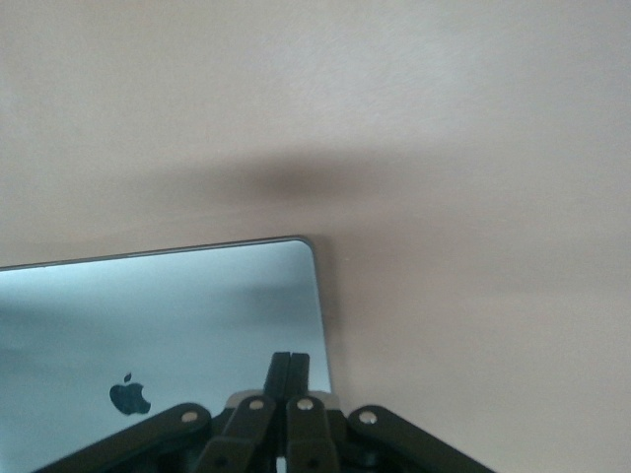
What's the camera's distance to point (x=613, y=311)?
Roughly 25.7cm from the viewpoint.
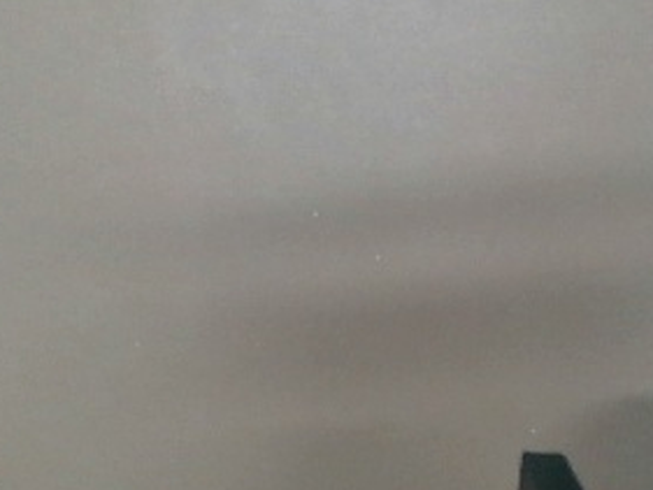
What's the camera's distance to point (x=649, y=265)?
Roughly 58.7cm from the viewpoint.
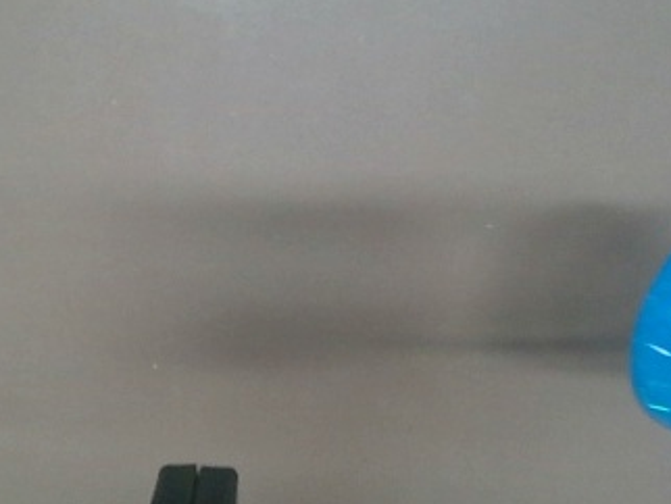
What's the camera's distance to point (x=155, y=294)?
Roughly 56.7cm from the viewpoint.
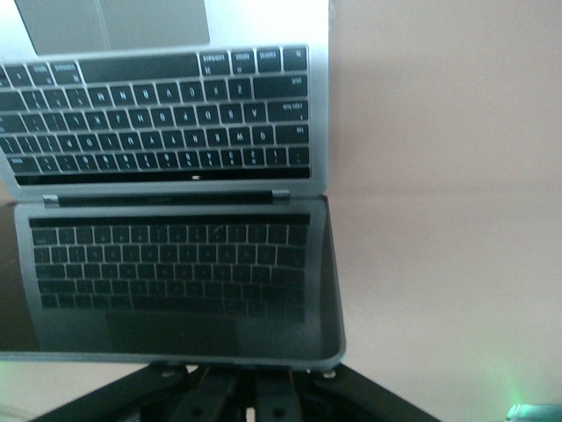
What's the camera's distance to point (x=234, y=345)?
Roughly 14.1cm from the viewpoint.
